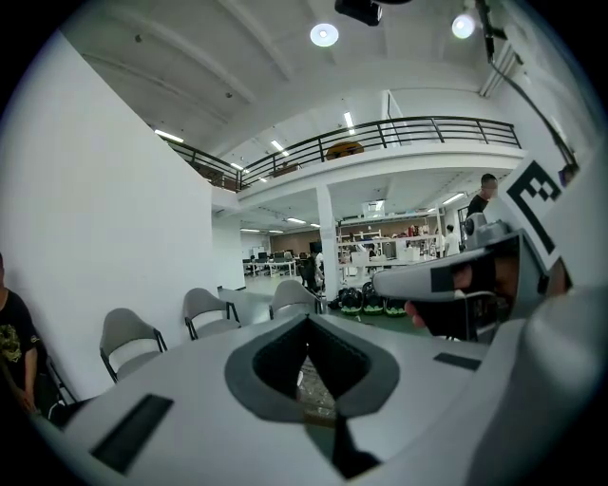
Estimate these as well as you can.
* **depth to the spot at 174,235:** 1.15 m
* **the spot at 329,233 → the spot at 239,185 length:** 3.11 m
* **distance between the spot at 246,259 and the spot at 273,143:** 5.02 m
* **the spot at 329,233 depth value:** 2.70 m
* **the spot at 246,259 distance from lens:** 6.01 m
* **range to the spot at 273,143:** 5.14 m
